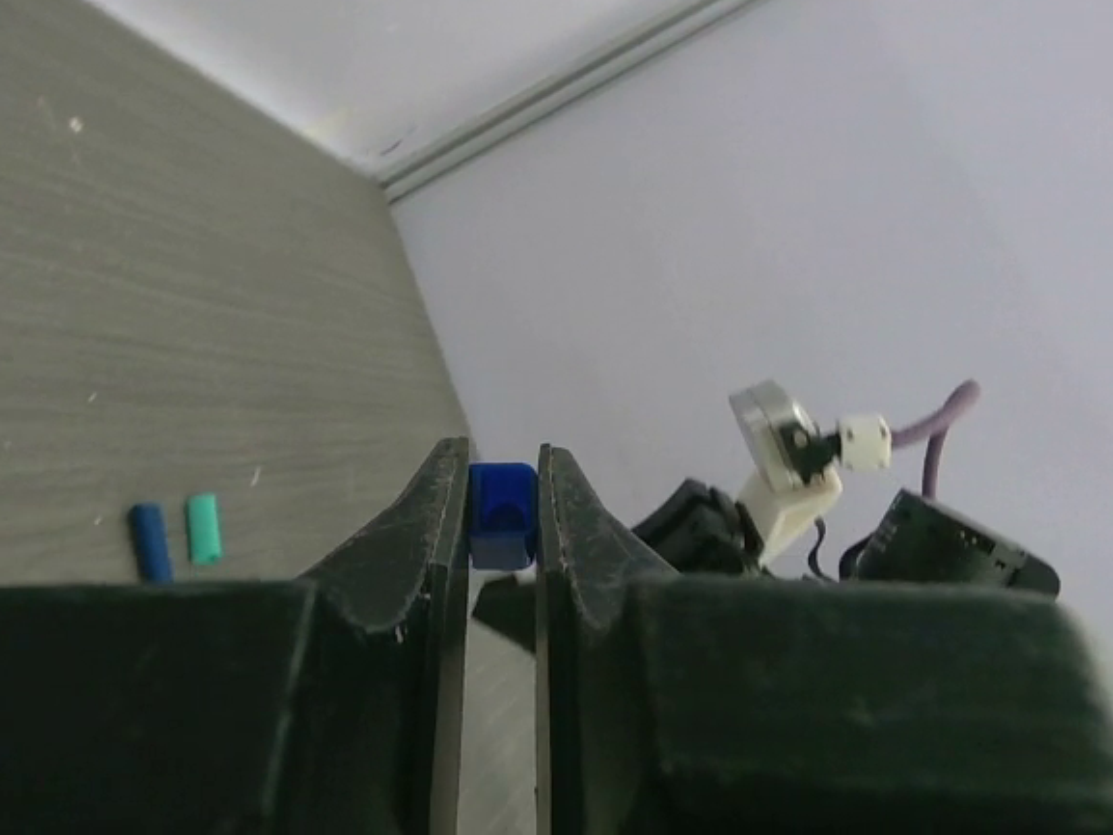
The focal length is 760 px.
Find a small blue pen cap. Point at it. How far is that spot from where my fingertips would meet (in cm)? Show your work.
Where the fingertips would meet: pixel (496, 461), depth ≈ 14.9 cm
Small blue pen cap: pixel (500, 486), depth ≈ 12.6 cm
Forward = object depth - fingertip depth = 12.6 - 14.9 = -2.3 cm
Right of the fingertips ≈ 0.1 cm
Down from the fingertips ≈ 0.2 cm
Total distance = √(forward² + right² + down²) = √((-2.3)² + 0.1² + 0.2²) = 2.3 cm
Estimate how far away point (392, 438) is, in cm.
57.7
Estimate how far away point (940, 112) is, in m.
0.667
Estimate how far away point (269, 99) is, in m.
0.624
